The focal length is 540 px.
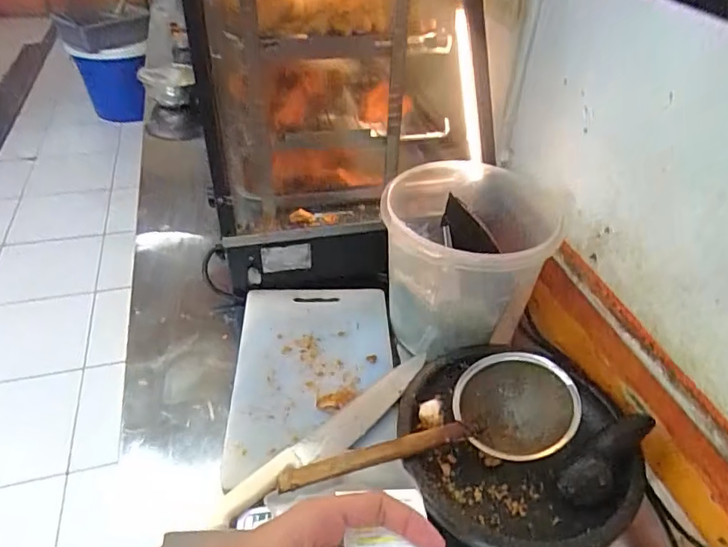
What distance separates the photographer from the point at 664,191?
2.345 ft

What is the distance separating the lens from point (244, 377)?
30.99 inches

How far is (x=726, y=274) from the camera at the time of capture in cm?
55.0

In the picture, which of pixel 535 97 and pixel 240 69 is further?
pixel 535 97

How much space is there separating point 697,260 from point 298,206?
1.909ft

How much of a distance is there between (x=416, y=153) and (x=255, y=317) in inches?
16.15

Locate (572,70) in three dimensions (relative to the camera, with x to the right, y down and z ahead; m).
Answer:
(0.421, -0.408, 1.068)

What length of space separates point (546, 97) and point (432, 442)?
771mm

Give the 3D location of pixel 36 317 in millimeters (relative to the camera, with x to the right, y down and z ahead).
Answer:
(-1274, 173, 2154)

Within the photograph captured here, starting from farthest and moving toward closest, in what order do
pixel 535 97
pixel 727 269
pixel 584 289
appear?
pixel 535 97
pixel 584 289
pixel 727 269

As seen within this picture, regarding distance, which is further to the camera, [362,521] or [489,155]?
[489,155]

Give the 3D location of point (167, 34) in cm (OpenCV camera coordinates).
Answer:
(-70.5, -85.5, 196.7)

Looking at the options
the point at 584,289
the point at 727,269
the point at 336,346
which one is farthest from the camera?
the point at 336,346

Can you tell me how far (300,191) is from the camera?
0.90m

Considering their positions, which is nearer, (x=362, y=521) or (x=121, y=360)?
(x=362, y=521)

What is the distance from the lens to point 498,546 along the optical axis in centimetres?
56.5

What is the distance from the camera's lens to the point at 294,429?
71.3 centimetres

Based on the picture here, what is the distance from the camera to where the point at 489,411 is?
0.72m

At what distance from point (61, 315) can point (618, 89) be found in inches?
81.16

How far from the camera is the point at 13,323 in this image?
2167 millimetres

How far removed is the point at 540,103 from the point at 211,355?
77.8 cm

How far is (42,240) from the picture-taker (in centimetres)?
258.7

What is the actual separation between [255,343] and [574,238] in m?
0.51
